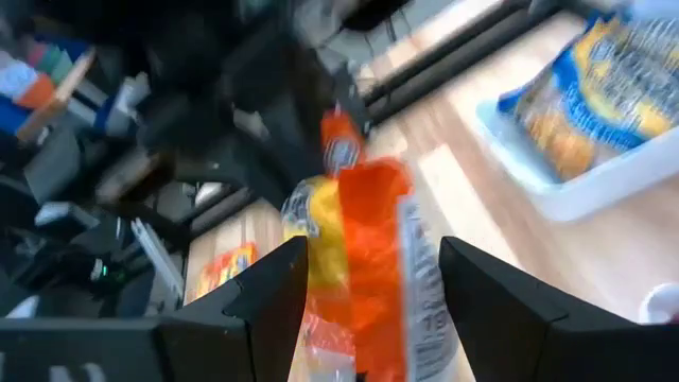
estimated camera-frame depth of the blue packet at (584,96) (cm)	30.5
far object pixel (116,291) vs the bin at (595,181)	pixel (116,291)
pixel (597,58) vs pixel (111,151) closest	pixel (111,151)
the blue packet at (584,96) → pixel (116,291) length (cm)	87.6
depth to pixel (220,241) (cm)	61.2
